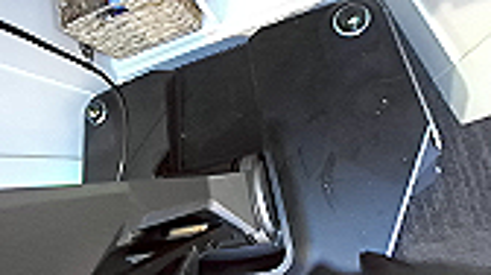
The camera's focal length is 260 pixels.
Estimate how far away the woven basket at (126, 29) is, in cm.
65.5
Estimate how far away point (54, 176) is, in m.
0.591
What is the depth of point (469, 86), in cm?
45.1
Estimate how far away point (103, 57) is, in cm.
78.1
